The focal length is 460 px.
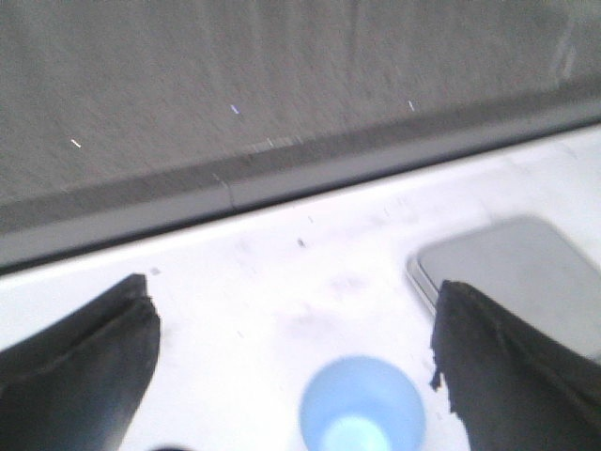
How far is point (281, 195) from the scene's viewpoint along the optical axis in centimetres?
50.7

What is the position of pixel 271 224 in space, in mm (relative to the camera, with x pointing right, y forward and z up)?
(-32, 496, -21)

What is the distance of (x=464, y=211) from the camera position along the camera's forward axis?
0.497 metres

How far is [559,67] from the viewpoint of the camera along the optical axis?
53.3 centimetres

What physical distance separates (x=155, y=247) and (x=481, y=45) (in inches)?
18.08

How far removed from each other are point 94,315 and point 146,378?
26mm

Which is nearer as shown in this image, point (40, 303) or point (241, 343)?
point (241, 343)

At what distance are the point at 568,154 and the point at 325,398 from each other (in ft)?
1.435

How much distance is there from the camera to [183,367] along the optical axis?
1.259ft

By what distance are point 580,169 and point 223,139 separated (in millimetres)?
411

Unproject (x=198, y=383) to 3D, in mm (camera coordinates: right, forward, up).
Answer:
(-83, 374, -144)

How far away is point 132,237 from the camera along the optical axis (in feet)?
1.588

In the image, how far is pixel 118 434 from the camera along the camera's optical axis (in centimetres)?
9.5

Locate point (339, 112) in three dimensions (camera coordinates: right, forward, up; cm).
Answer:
(4.0, 48.3, 9.7)

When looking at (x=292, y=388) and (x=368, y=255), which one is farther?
(x=368, y=255)

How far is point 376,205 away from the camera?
1.676 ft

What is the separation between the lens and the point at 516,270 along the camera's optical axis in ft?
1.311

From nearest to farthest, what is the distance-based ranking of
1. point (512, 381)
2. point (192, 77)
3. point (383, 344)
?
point (512, 381) → point (383, 344) → point (192, 77)

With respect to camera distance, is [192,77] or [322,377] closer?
[322,377]

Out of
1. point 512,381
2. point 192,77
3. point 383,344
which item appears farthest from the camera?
point 192,77

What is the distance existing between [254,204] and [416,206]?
178 millimetres

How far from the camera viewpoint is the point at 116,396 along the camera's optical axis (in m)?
0.092
